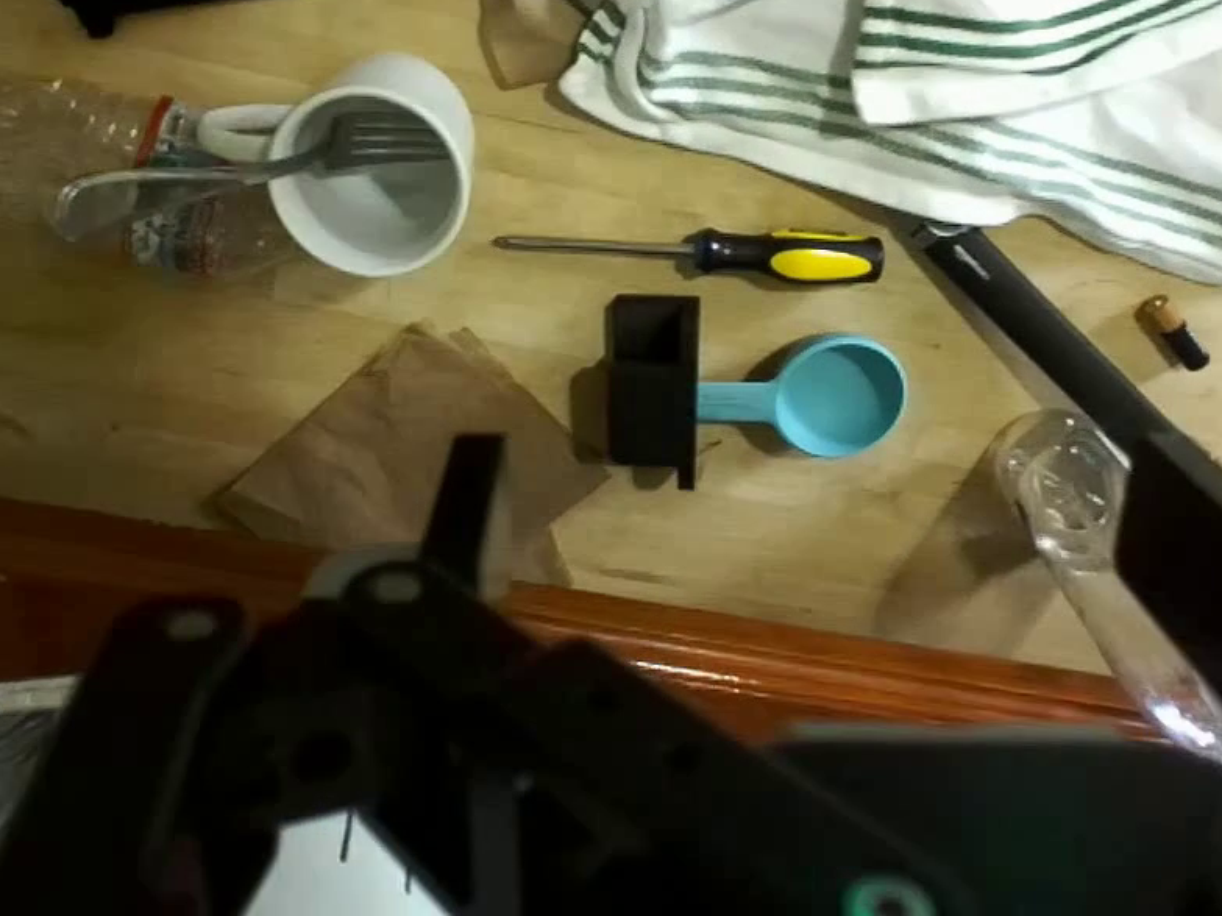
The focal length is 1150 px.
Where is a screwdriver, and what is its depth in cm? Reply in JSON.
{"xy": [798, 255], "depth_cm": 56.9}
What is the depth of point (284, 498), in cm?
64.6
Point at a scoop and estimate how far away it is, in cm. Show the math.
Location: (832, 398)
Edge pixels: (698, 395), (905, 395)
Size in pixels = 905 − 698 = 207 px
Real size ≈ 11.1 cm
Depth = focal length × real size / size in pixels = 1150 × 11.1 / 207 = 61.7 cm
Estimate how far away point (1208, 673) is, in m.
0.14
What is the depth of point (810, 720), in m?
0.53
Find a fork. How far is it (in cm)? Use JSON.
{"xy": [381, 138], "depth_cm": 52.4}
